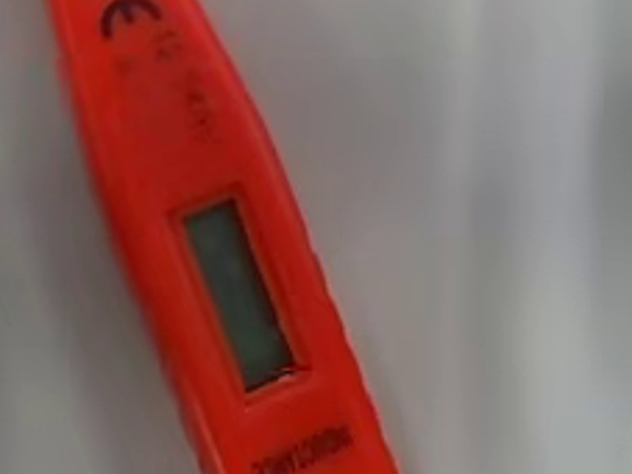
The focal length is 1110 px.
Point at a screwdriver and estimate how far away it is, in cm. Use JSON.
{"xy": [193, 185], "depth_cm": 9.9}
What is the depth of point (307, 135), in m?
0.108
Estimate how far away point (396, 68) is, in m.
0.110
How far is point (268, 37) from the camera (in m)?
0.107
